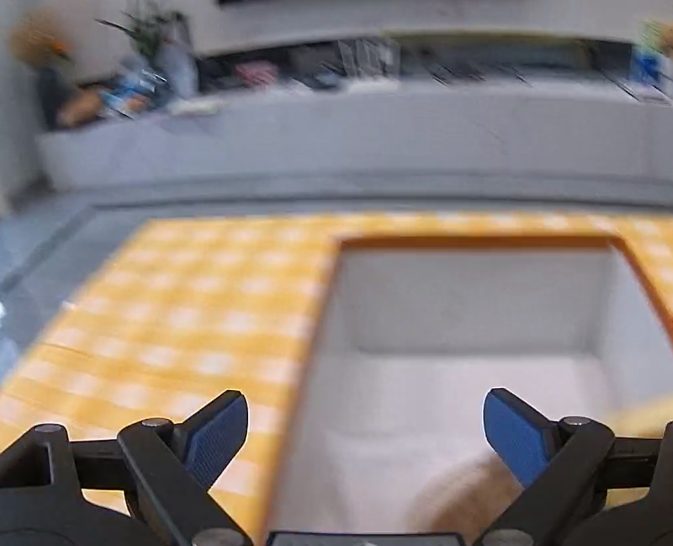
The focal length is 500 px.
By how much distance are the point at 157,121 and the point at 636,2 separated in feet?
6.623

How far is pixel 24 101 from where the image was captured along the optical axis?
6.943 feet

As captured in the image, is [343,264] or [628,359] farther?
[343,264]

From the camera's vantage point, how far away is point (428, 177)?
1783 mm

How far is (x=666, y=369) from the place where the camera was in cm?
24.3

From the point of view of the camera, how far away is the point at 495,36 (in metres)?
1.717

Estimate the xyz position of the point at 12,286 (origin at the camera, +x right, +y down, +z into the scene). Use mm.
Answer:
(-1192, 45, 1537)

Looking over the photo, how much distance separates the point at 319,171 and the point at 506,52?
35.15 inches

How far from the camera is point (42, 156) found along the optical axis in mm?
2178

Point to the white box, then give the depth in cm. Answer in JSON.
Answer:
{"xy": [468, 295], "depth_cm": 38.2}

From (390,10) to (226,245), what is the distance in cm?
151.4

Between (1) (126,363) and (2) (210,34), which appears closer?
(1) (126,363)

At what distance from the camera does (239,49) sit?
1949 millimetres

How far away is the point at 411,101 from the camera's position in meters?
1.685

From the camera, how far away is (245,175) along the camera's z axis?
1.992 metres

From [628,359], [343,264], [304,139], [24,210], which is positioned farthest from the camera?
[24,210]

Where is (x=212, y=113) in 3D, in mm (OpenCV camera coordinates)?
(-503, -638, 1877)

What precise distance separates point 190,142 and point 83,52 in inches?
34.09
